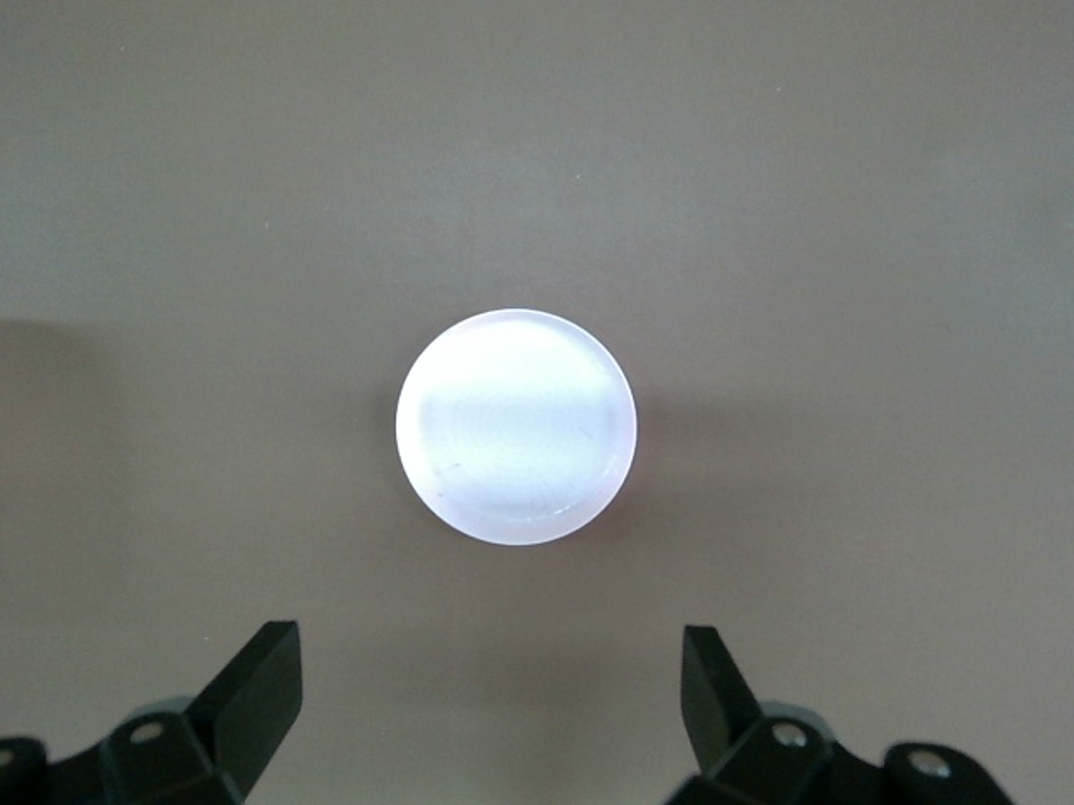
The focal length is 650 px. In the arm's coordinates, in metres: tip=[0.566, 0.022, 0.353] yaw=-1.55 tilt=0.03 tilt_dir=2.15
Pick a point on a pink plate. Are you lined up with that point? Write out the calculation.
Pink plate: at (517, 425)
Where the gripper would land: (533, 422)
Offset right in the image ~ -0.012 m
Offset up in the image ~ -0.003 m
Image right, in the arm's axes = (cos(yaw), sin(yaw)) = (cos(-1.55), sin(-1.55)) = (0.021, -1.000)
Image up, in the arm's axes = (-sin(yaw), cos(yaw)) = (1.000, 0.021)
Move = offset right * image right + offset up * image up = -0.012 * (0.021, -1.000) + (-0.003) * (1.000, 0.021) = (-0.003, 0.012) m
New position = tip + move = (0.566, 0.022) + (-0.003, 0.012) = (0.563, 0.034) m
Distance to move = sqrt((-0.003)**2 + 0.012**2) = 0.012 m
Lined up (within 0.02 m)? 0.012 < 0.02, so yes
